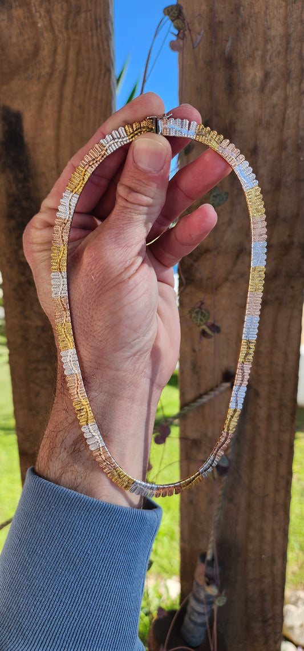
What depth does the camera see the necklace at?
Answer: 28.1 cm
